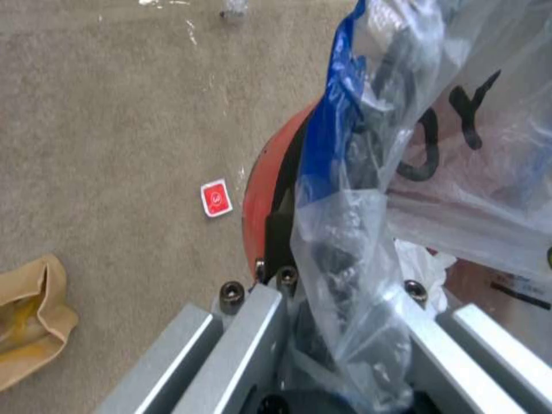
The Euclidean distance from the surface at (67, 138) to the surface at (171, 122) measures 16 cm.
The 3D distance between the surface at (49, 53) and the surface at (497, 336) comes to 60 cm.
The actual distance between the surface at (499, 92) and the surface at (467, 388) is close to 8 cm.
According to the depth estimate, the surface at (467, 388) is 6 cm from the camera.
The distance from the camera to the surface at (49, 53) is 45 cm.
